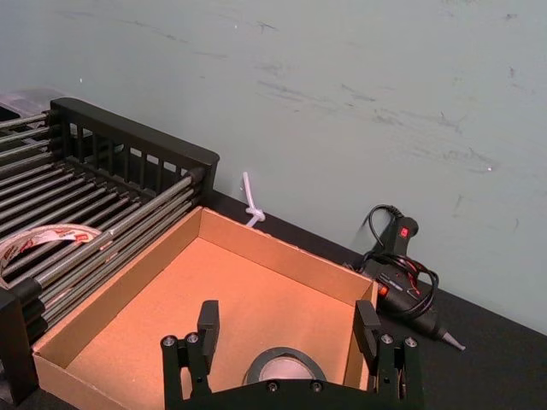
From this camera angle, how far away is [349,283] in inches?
13.57

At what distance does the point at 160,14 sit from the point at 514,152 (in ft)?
1.405

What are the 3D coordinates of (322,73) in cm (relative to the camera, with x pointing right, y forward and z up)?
(5.2, 37.0, 15.0)

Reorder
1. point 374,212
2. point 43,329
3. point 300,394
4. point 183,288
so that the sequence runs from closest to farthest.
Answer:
point 300,394
point 43,329
point 183,288
point 374,212

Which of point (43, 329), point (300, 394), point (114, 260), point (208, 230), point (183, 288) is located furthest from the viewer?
point (208, 230)

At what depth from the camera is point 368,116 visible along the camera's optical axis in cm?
37.3

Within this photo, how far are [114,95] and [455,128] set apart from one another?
44.6 centimetres

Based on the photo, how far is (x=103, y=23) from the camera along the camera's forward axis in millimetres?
438

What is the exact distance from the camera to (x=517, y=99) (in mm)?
319

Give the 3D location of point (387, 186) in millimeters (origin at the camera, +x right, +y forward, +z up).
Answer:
(133, 399, 28)

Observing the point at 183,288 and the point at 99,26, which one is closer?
the point at 183,288

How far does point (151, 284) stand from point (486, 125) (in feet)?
1.195

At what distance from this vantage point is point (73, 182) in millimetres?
395

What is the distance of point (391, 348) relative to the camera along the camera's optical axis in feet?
0.493

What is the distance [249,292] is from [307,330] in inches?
2.62

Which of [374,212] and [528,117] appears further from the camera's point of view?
[374,212]

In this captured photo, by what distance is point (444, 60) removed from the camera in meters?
0.327

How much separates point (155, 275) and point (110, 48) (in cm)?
32.8

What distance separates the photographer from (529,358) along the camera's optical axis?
0.354 metres

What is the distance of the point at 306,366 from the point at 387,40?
1.029 feet

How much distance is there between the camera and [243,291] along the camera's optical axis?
333 mm

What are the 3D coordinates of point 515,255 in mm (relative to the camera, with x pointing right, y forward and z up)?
(274, 380, -52)
